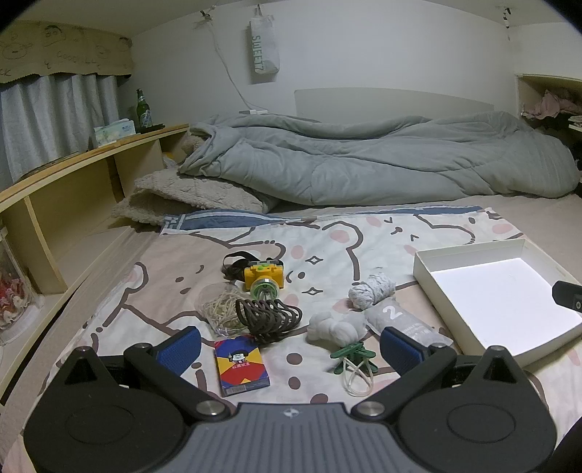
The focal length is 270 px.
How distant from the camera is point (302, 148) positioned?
0.902 metres

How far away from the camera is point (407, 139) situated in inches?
36.87

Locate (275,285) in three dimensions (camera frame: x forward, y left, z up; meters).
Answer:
(0.464, 0.026, -0.032)

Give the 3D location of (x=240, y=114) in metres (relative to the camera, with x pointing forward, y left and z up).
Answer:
(1.063, 0.221, 0.677)

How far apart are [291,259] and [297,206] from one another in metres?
0.352

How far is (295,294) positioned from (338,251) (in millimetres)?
155

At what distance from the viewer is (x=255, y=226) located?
2.308 feet

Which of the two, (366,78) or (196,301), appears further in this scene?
(366,78)

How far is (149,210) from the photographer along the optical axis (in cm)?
76.3

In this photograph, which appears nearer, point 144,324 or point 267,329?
point 267,329

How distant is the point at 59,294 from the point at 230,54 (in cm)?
125.6

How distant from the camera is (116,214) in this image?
751mm

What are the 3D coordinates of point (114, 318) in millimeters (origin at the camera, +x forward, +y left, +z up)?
(401, 310, -92)

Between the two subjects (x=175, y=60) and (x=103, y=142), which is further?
(x=175, y=60)

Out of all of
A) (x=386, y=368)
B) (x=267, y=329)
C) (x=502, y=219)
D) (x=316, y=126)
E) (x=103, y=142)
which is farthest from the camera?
(x=316, y=126)

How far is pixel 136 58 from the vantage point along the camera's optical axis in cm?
96.1

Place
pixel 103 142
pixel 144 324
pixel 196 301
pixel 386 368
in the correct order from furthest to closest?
pixel 103 142 > pixel 196 301 > pixel 144 324 > pixel 386 368

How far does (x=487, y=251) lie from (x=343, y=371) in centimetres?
40.9

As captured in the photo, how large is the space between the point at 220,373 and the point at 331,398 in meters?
0.141

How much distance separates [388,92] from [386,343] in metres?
1.392

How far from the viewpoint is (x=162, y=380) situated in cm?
7.0

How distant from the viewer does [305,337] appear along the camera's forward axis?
383 mm

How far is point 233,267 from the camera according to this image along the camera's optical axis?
522 mm
